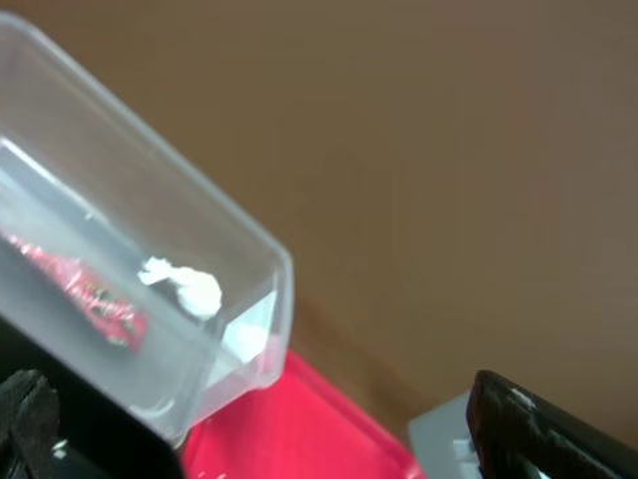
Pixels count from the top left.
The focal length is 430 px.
In the gripper's forward direction, the gap from the tips to the red tray seen at (293, 433) measures 21.0 cm.
To center on the red tray seen at (293, 433), the arm must translate right.
